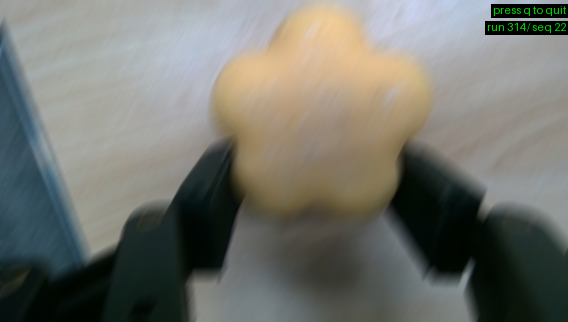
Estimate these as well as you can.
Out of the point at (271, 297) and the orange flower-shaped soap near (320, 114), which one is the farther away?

point at (271, 297)

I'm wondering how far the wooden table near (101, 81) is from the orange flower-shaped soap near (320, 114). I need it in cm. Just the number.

9.7

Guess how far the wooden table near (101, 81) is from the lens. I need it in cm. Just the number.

11.8

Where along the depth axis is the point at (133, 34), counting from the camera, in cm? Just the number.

11.4

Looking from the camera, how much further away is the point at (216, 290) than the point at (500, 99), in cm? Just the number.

2.3

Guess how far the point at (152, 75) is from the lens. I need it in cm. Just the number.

11.6

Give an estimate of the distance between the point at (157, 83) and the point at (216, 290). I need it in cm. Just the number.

9.0

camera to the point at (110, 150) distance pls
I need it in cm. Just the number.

12.2

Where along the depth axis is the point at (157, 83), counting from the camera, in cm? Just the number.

11.6

